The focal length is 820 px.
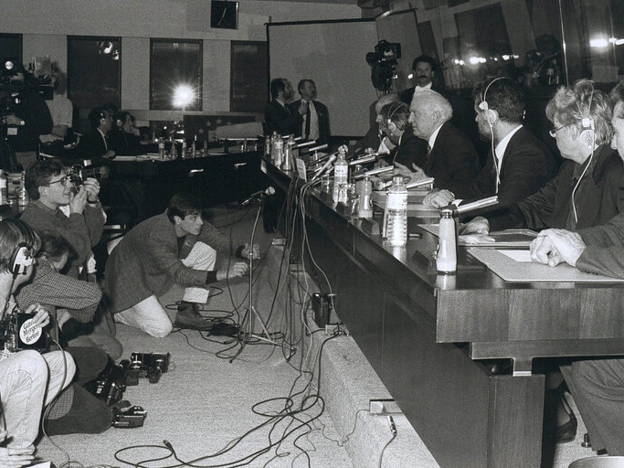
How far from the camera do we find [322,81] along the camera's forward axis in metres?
11.5

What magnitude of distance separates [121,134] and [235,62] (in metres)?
5.07

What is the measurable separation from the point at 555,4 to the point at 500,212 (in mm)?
2731

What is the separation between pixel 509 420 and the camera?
6.00 ft

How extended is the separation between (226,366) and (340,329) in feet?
2.16

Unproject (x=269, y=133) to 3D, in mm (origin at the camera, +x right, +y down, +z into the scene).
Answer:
(-467, -1112, 9154)

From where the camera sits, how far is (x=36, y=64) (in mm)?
11194

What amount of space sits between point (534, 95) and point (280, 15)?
7.60 metres

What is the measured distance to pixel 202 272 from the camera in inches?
175

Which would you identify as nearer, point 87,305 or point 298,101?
point 87,305

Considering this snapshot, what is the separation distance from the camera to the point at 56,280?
10.0 ft

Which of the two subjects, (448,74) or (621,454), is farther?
(448,74)

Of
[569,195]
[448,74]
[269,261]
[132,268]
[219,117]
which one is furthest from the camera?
[219,117]

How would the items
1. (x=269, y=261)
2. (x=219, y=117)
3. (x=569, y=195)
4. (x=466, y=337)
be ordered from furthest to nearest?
(x=219, y=117) > (x=269, y=261) > (x=569, y=195) > (x=466, y=337)

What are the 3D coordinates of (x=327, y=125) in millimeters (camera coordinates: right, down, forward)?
(202, -1407, 10694)

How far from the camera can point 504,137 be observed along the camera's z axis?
3418mm

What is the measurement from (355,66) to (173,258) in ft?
23.8

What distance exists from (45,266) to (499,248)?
1.72 meters

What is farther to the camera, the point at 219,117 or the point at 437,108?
the point at 219,117

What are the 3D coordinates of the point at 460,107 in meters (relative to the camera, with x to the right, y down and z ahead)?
(1.37, -1.17, 7.60)

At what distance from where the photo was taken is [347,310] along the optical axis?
3.53 metres

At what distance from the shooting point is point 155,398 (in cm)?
355

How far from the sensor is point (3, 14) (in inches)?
471
